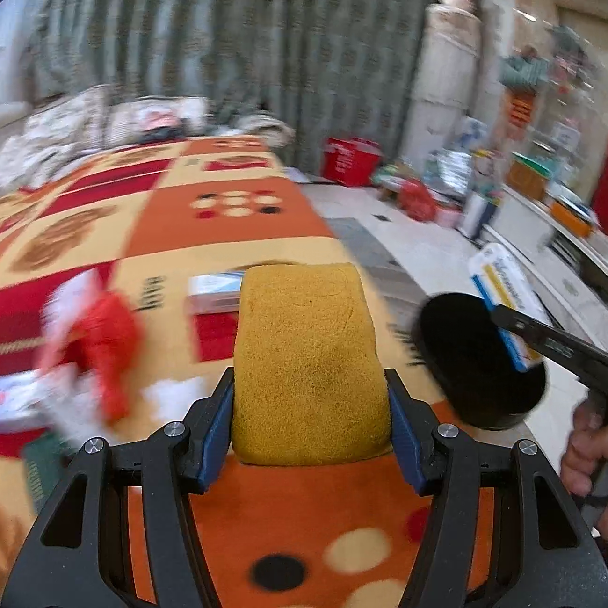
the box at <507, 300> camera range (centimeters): 22.0
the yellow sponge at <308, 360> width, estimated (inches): 2.3
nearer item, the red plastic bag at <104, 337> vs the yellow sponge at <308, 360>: yellow sponge
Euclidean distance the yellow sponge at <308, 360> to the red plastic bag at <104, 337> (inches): 6.7
